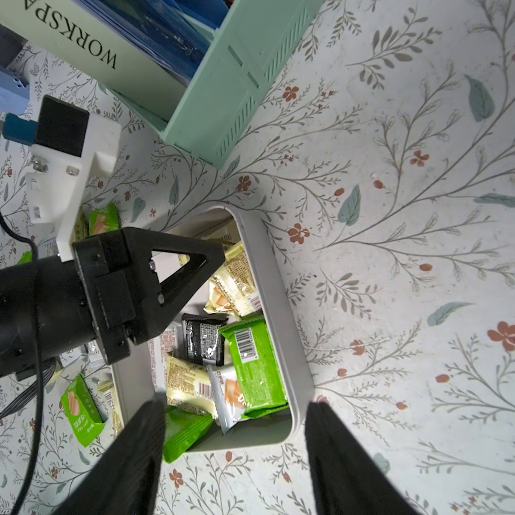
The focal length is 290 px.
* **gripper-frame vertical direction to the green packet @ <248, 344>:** down
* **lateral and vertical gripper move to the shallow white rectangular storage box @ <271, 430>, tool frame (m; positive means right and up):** [+0.026, -0.136]
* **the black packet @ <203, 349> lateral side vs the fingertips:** left
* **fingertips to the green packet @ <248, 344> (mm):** 147
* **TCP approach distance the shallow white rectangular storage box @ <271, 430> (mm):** 86
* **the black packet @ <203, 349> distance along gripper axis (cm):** 15.9
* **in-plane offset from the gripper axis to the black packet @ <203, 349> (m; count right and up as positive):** [-0.037, -0.126]
